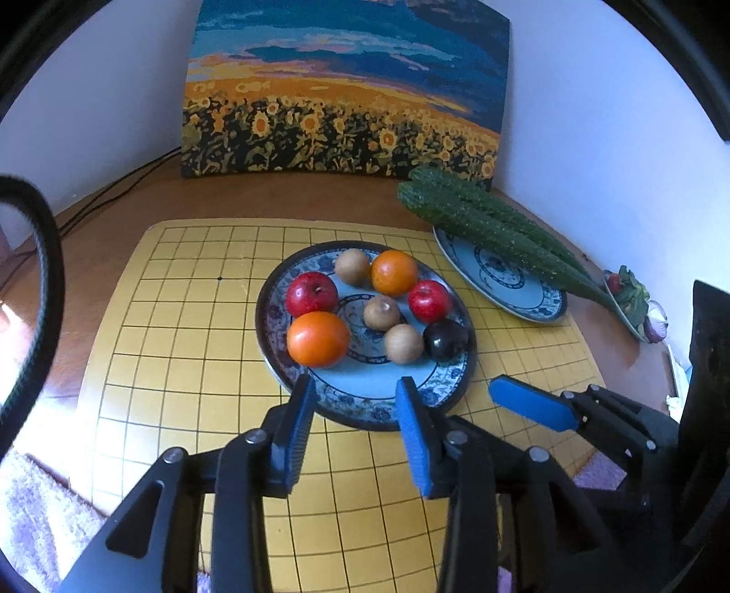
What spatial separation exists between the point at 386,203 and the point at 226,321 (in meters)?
0.23

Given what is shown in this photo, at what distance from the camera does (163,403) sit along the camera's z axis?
4.94 inches

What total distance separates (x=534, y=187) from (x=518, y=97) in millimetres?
193

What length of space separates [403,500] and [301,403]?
0.09 meters

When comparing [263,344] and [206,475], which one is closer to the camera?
[206,475]

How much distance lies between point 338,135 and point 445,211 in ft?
0.62

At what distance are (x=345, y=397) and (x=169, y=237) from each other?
20.6cm

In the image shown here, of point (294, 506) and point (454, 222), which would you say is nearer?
point (294, 506)

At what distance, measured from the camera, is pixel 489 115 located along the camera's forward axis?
1.134 feet

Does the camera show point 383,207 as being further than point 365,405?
Yes

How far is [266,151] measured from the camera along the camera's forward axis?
29.9cm

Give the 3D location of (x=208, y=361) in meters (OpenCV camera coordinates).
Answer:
(-0.088, 0.032, 0.150)

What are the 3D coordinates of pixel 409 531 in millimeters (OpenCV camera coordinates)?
(29, 118, 111)

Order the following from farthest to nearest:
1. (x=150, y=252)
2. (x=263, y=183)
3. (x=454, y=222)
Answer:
1. (x=263, y=183)
2. (x=454, y=222)
3. (x=150, y=252)

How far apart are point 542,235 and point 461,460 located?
29.9cm

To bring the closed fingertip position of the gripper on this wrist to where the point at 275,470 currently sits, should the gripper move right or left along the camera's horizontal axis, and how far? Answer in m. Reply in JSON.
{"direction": "left", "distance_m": 0.021}

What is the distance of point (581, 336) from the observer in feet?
0.81

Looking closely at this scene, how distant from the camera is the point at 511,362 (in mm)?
199

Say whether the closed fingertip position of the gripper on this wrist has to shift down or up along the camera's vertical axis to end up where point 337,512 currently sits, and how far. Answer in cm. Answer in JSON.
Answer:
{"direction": "down", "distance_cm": 6.8}

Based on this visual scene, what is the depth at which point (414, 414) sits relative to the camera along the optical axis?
0.287ft

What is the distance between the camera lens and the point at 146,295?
0.541ft

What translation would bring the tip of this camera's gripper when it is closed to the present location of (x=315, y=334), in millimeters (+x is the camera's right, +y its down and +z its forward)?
(-20, -21, 11)

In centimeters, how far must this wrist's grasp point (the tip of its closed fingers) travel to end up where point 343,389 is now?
2.7

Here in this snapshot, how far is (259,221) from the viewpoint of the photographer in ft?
0.79

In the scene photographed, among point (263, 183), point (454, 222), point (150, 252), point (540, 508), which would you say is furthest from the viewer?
point (263, 183)

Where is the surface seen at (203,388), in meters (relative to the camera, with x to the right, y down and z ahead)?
(-0.087, 0.046, 0.139)

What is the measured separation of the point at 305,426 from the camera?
8.9cm
